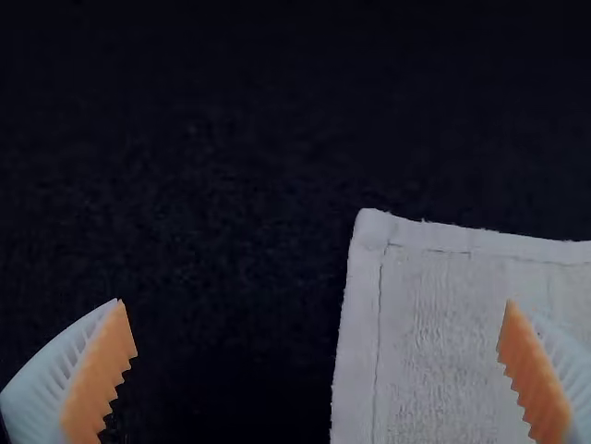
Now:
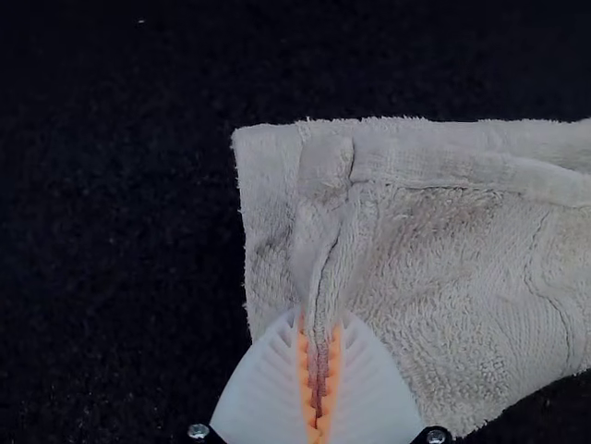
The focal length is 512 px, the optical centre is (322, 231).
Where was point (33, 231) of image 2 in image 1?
out of view
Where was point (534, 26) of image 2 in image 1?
out of view
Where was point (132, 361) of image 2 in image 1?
out of view
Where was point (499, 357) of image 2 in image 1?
out of view
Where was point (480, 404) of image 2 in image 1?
out of view
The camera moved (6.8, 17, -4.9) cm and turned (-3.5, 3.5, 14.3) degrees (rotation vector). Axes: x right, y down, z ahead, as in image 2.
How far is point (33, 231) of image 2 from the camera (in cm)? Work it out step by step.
Match in image 1: out of view, so can't triangulate
Depth by eye ≈ 16.7 cm
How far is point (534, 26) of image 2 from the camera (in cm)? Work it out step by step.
Match in image 1: out of view, so can't triangulate
Depth by eye ≈ 23.1 cm
